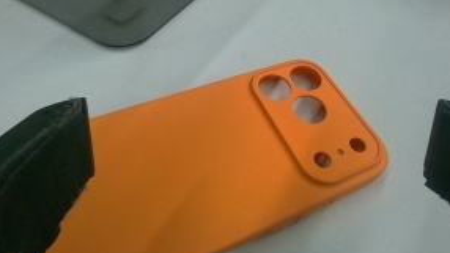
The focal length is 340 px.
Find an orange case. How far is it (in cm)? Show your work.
Pixel: (224, 157)
Endpoints: (177, 95), (222, 250)
Size in pixels = sqrt((222 - 177)^2 + (250 - 95)^2) = 161 px
Physical size: about 7.3 cm
Depth = focal length * physical size / size in pixels = 340 * 7.3 / 161 = 15.4 cm
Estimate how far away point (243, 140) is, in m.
0.15
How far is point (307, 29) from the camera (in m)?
0.23
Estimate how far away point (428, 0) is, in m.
0.26
